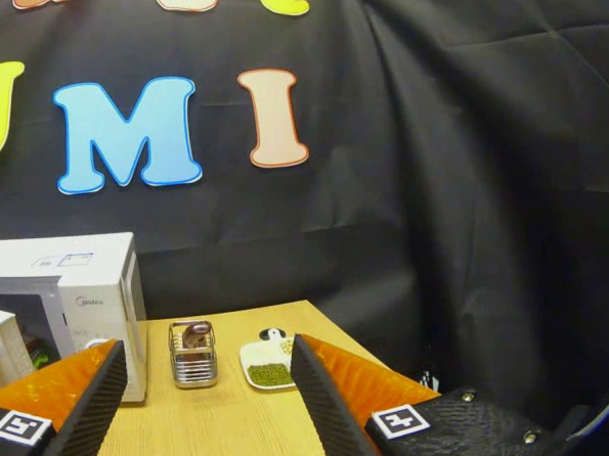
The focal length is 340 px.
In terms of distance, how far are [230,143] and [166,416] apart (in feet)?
2.21

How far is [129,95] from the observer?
63.8 centimetres

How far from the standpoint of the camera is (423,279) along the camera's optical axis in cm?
86.2

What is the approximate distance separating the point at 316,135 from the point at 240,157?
0.23m

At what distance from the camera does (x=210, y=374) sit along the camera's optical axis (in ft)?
1.44

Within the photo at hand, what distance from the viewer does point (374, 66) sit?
34.06 inches

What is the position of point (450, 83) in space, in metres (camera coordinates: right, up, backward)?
(0.403, 0.390, -0.704)

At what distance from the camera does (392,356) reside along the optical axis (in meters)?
0.87

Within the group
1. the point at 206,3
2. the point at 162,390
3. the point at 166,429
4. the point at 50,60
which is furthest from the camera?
the point at 206,3

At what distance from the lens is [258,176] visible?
79.7cm

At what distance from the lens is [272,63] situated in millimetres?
795

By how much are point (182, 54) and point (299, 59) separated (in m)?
0.33

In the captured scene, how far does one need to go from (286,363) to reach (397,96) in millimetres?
806

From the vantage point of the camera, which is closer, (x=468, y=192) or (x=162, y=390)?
(x=162, y=390)

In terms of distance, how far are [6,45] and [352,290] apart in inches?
47.64

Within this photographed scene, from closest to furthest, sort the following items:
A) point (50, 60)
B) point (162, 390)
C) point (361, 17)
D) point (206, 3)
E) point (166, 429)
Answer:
point (166, 429)
point (162, 390)
point (50, 60)
point (206, 3)
point (361, 17)

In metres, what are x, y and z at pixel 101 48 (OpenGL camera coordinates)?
(-0.472, 0.519, -0.585)

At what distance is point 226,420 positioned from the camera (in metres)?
0.37

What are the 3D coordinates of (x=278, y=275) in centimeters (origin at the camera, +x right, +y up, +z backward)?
(-6.2, -13.8, -83.0)

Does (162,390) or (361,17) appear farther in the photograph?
(361,17)

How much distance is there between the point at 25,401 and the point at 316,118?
89.9 cm

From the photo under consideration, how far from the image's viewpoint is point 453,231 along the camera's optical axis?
30.05 inches

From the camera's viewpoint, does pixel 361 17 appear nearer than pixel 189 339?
No
